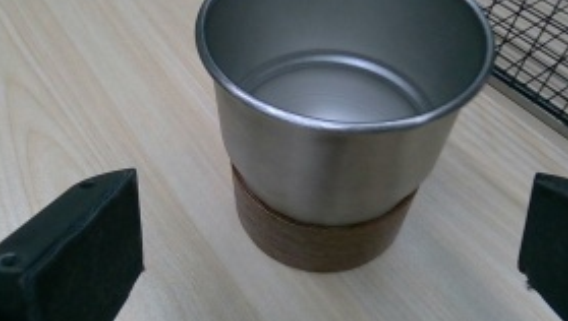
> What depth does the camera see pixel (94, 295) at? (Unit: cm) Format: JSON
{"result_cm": 7.3}
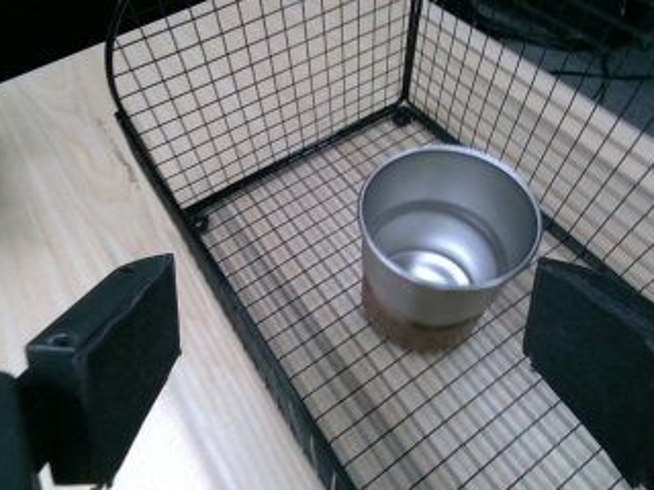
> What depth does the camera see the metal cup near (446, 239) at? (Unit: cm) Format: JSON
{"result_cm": 25.6}
